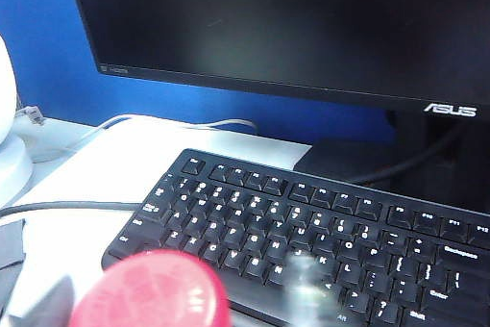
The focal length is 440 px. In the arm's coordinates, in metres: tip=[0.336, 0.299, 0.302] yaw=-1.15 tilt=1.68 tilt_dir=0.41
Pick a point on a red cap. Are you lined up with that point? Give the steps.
Red cap: pixel (159, 289)
Where the gripper would land if lowered vertically: (185, 270)
Error right in the image ≈ -0.005 m
Error up in the image ≈ -0.006 m
Image right, in the arm's axes = (cos(yaw), sin(yaw)) = (cos(-1.15), sin(-1.15)) = (0.408, -0.913)
Image up, in the arm's axes = (-sin(yaw), cos(yaw)) = (0.913, 0.408)
Move = error right * image right + error up * image up = -0.005 * (0.408, -0.913) + (-0.006) * (0.913, 0.408) = (-0.008, 0.002) m
Goal = tip + move = (0.336, 0.299) + (-0.008, 0.002) = (0.328, 0.301) m
Length of the move = sqrt((-0.008)^2 + 0.002^2) = 0.008 m
Lined up (within 0.02 m)? 0.008 < 0.02, so yes
